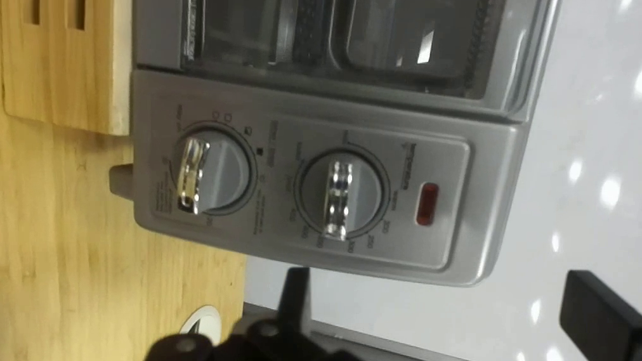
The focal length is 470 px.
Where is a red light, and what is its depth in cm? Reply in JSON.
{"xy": [428, 196], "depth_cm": 21.6}
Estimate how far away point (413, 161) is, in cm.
21.2
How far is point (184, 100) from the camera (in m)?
0.212
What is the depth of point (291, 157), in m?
0.213
